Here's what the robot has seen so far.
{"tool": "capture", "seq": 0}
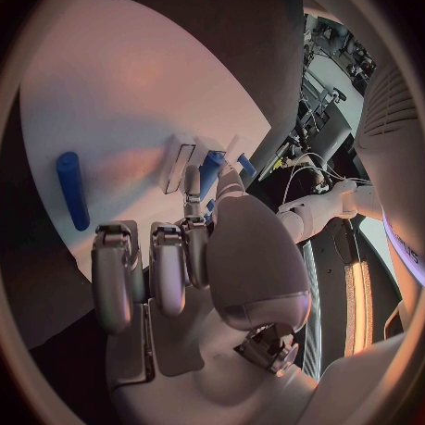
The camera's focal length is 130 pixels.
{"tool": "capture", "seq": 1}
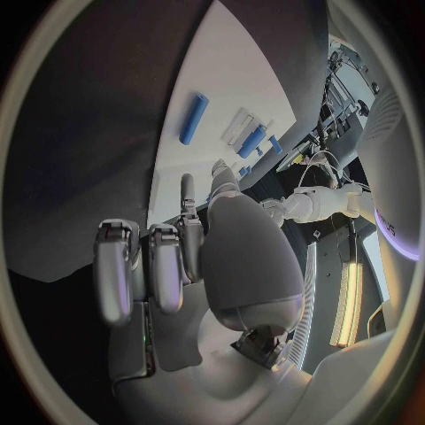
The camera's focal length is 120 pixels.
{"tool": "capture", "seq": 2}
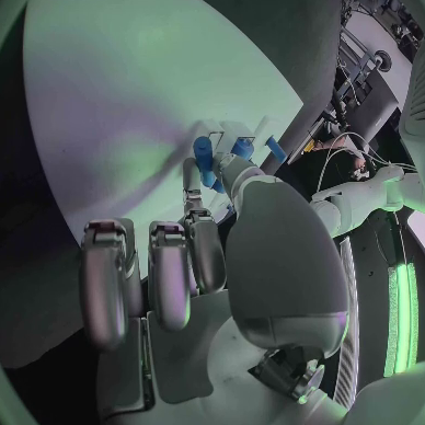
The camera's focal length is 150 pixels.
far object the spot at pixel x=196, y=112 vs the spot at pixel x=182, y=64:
spot at pixel x=196, y=112
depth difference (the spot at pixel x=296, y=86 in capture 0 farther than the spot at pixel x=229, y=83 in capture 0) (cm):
9.9
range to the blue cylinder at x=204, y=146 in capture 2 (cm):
10.9
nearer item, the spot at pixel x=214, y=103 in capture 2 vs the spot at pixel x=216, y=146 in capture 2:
spot at pixel x=214, y=103 in capture 2
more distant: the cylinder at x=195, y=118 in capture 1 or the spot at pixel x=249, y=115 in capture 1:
spot at pixel x=249, y=115 in capture 1
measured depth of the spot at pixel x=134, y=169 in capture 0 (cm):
9.1
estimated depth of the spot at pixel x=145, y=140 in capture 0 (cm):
8.1
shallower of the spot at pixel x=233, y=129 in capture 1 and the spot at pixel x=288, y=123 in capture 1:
spot at pixel x=233, y=129 in capture 1
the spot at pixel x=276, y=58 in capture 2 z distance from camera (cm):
10.5
